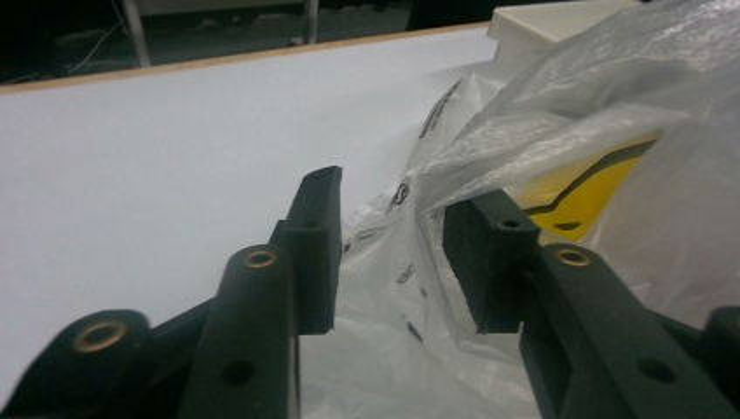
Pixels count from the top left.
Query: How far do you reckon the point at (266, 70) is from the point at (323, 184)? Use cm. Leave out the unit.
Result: 31.5
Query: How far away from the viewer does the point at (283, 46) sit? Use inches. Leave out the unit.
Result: 75.2
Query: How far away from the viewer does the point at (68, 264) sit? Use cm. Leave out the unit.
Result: 19.1
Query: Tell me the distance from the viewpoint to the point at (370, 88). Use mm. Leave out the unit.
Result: 384
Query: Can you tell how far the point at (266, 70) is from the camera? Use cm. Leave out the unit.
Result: 37.5
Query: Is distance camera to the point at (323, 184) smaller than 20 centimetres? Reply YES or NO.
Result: YES
